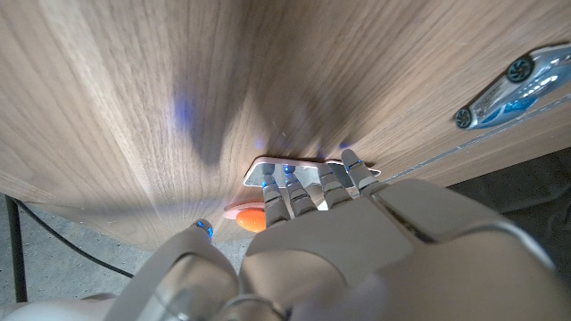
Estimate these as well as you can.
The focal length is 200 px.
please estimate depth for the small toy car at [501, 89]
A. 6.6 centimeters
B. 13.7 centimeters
B.
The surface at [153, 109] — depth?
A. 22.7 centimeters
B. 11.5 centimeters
B.
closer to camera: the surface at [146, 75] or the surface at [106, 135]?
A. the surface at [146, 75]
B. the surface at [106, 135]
A.
